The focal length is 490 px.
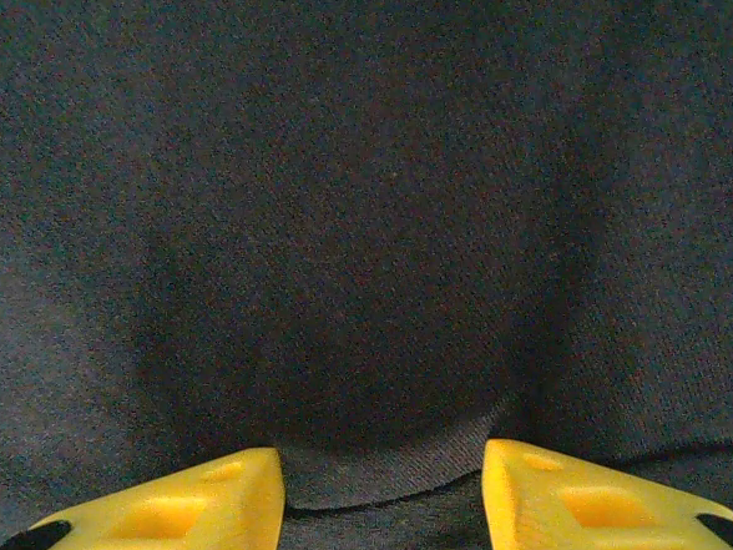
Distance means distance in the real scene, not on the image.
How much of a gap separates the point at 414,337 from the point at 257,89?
43mm

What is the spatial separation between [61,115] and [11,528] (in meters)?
0.085

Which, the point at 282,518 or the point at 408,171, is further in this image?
the point at 282,518

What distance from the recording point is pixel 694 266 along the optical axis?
0.073 meters

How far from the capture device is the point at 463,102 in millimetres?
71

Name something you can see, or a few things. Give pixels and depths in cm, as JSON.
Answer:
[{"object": "t-shirt", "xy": [375, 207], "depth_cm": 7.0}]

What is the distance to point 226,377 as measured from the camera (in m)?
0.080

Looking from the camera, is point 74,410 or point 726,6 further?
point 74,410

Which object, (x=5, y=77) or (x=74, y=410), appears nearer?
(x=5, y=77)

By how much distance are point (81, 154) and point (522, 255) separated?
67 mm

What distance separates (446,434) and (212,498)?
0.132 ft

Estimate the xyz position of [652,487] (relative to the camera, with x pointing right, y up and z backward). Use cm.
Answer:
(4.2, -3.1, -6.9)

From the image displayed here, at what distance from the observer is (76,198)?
0.075 meters

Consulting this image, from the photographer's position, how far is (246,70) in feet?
0.209

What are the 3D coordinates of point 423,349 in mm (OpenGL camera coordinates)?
(9, -12, -79)

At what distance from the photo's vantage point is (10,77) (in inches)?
2.65

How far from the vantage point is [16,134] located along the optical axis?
70 millimetres

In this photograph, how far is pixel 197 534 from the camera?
61 mm
